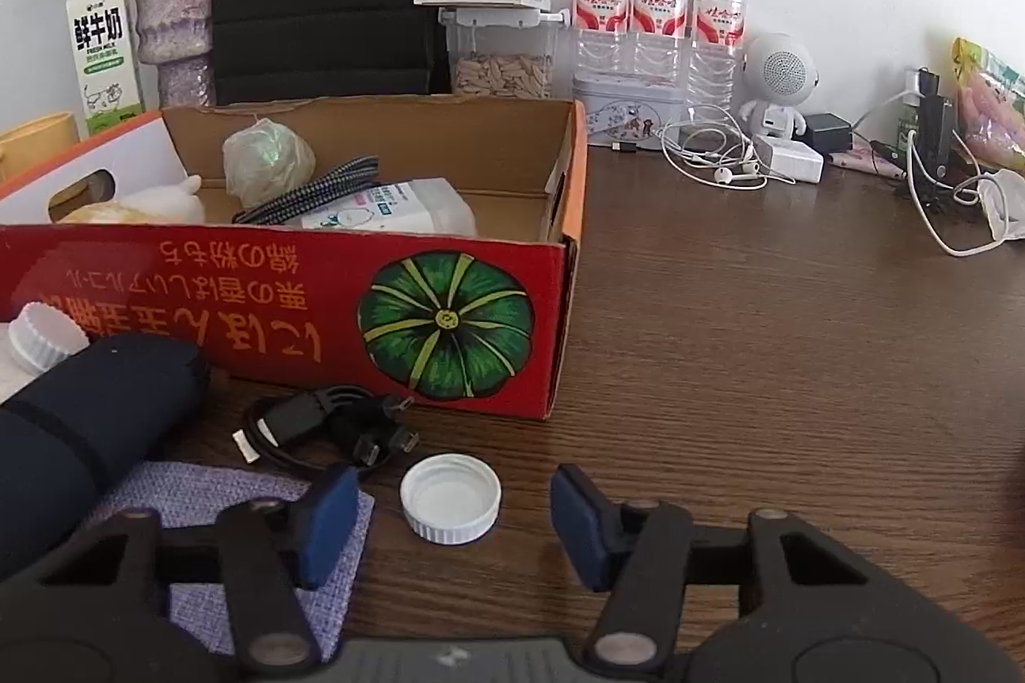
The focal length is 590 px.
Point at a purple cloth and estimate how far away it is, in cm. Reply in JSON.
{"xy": [202, 495], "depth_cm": 17.1}
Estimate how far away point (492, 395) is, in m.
0.209
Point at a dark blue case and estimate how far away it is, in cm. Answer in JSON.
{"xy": [33, 460], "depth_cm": 14.1}
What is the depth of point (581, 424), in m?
0.213
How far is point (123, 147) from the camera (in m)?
0.373
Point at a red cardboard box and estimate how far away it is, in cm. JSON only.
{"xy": [264, 294], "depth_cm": 20.3}
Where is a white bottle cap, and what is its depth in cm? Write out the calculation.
Pixel: (449, 497)
Endpoints: (403, 510), (502, 488)
Apparent size = sqrt((502 - 403)^2 + (510 - 488)^2) = 101 px
Real size: about 3.1 cm
Depth = focal length * real size / apparent size = 590 * 3.1 / 101 = 18.1 cm
